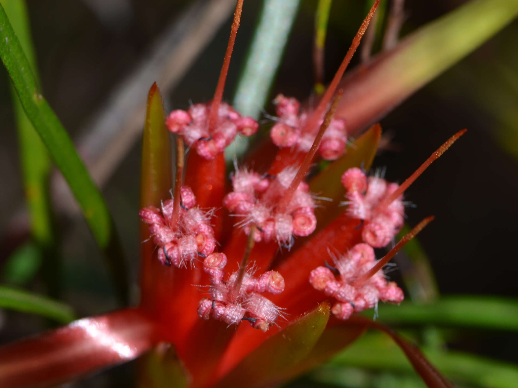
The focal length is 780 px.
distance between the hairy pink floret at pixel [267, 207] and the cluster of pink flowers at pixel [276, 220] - 3 mm
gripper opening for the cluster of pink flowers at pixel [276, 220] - 27 mm
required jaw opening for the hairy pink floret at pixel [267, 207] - 10 mm
